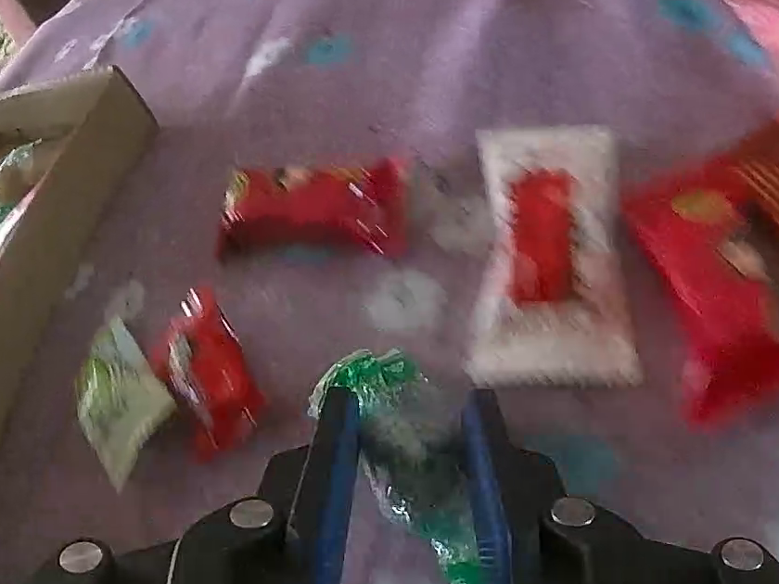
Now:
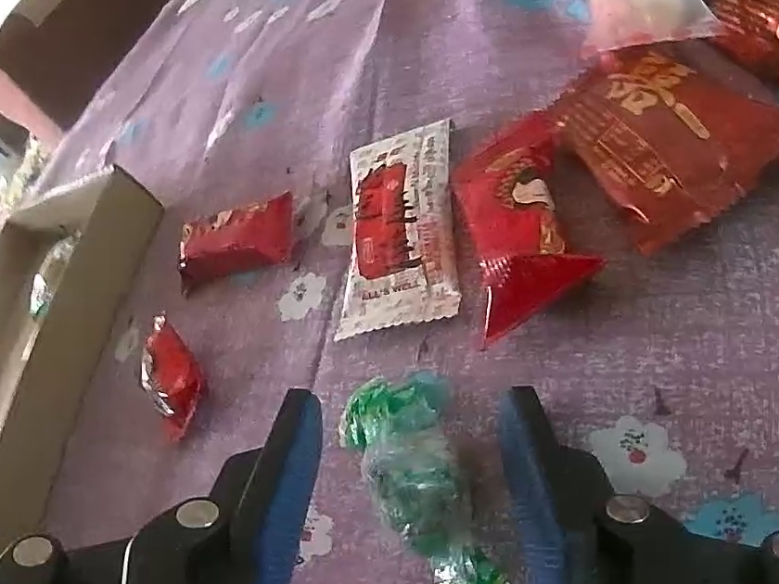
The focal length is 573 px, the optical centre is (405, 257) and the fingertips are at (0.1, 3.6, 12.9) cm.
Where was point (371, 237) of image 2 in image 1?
[527, 255]
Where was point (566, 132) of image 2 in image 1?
[761, 195]
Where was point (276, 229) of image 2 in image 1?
[377, 209]
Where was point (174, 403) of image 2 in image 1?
[219, 411]
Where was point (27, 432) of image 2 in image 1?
out of view
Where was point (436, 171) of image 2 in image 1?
[603, 193]
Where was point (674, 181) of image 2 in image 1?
out of view
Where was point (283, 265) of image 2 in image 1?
[374, 254]
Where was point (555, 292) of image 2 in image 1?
[774, 381]
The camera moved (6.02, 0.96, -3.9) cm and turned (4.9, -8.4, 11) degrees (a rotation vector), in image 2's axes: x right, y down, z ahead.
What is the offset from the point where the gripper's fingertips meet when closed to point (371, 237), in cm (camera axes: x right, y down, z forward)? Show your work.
In image 1: (527, 255)
Lens distortion: small
Corrected for the turn = (527, 255) rotated by (-4.9, 8.4, -11) degrees = (620, 272)
Parallax in x = 620 − 371 = 249 px
Pixels from centre = 620 − 405 = 215 px
Depth = (focal length × move right − pixels from centre × move ahead) ÷ parallax = (573 × 6.02 − 215 × (-3.9)) ÷ 249 = (3449.46 − (-838.5)) ÷ 249 = 4287.96 ÷ 249 = 17.2 cm
Right of the camera = (x − centre x) × depth ÷ focal length = (371 − 405) × 17.2 ÷ 573 = -1.0 cm
Down from the camera = (y − centre y) × depth ÷ focal length = (237 − 257) × 17.2 ÷ 573 = -0.6 cm
From the fingertips = (right, down, depth) − fingertips = (-1.0, -0.6, 17.2) − (0.1, 3.6, 12.9) = (-1.1, -4.2, 4.3) cm
Between the fingers? no
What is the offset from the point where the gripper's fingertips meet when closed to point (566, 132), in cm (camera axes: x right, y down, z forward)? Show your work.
In image 1: (761, 195)
Lens distortion: too large to triangulate
Depth ≈ 15.1 cm
Right of the camera ≈ 4.4 cm
Down from the camera ≈ -3.5 cm
From the fingertips = (right, down, depth) − fingertips = (4.4, -3.5, 15.1) − (0.1, 3.6, 12.9) = (4.3, -7.1, 2.2) cm
Between the fingers? no
